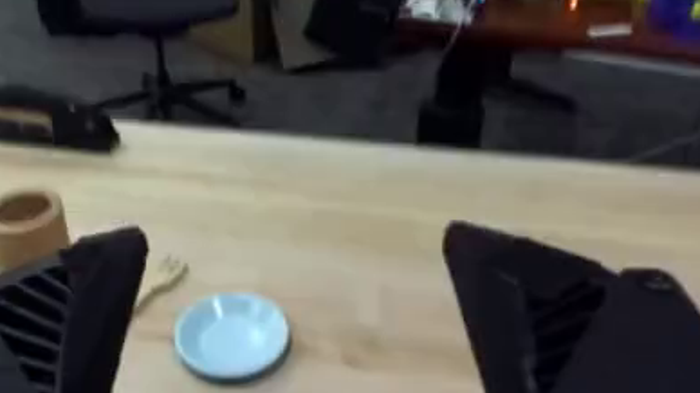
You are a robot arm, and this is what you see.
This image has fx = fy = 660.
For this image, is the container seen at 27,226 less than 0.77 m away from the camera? yes
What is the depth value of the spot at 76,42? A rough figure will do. The range from the camera to the spot at 76,42 is 3.2 m.
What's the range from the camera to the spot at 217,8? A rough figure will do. The depth of the spot at 217,8 is 2.1 m.
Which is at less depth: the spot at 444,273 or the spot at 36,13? Between the spot at 444,273 and the spot at 36,13, the one that comes first in depth is the spot at 444,273.
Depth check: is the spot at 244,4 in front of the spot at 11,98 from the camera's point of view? no
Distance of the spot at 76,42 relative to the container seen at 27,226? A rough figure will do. The 3D distance between the container seen at 27,226 and the spot at 76,42 comes to 3.1 m.
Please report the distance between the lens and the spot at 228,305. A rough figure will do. The camera is separated from the spot at 228,305 by 0.5 m.
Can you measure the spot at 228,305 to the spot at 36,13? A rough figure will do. A straight line from the spot at 228,305 to the spot at 36,13 would be 3.6 m long.
